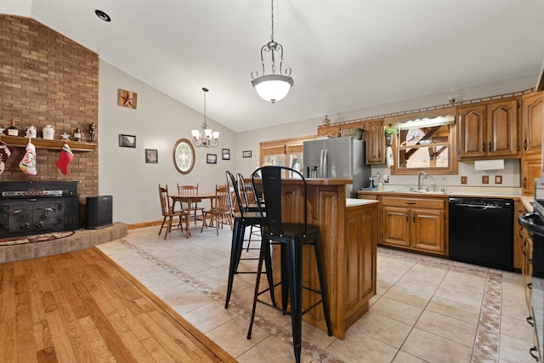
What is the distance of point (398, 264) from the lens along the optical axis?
3.23m

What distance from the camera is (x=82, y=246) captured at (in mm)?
3951

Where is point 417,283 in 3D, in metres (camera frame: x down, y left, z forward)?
(1.09, -1.56, 2.66)

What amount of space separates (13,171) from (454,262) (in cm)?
683

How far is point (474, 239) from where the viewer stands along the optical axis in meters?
3.14

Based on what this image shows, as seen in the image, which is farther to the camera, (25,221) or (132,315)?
(25,221)

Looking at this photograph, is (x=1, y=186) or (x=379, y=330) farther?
(x=1, y=186)

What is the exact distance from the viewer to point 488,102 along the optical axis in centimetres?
332

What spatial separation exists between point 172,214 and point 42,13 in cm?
396

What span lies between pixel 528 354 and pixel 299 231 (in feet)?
5.33

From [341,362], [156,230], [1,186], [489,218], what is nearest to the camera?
[341,362]

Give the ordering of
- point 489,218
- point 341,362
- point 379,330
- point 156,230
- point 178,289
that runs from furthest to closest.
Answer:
point 156,230, point 489,218, point 178,289, point 379,330, point 341,362

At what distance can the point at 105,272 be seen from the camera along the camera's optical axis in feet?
9.64

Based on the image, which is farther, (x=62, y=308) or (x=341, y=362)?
(x=62, y=308)

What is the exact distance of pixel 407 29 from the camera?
285 cm

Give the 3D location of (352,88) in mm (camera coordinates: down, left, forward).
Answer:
(-1579, -1369, 4238)

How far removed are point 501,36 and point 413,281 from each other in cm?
286

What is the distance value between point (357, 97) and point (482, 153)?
205 cm

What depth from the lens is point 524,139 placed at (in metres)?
3.04

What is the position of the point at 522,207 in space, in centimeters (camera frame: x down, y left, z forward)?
(29, -280, 278)

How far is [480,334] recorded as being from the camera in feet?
5.85

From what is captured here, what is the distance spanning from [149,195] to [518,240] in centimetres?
632

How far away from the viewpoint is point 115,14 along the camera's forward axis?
378 centimetres
